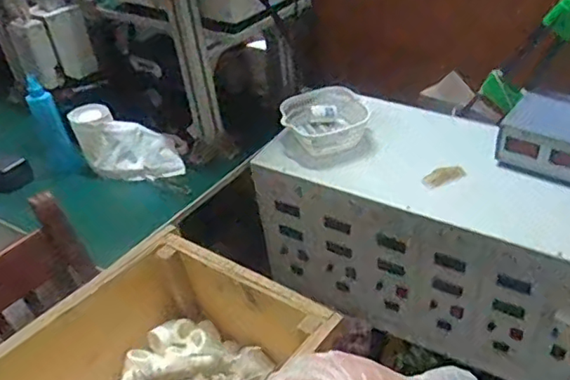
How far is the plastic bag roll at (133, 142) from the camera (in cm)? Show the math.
Endpoints: (66, 117), (185, 174)
Physical span ≈ 26.0 cm
Span in the image = √((185 - 66)² + (174 - 117)²) = 132 px
Focal length ≈ 550 px
Depth = focal length × physical span / span in the image = 550 × 26.0 / 132 = 108.3 cm
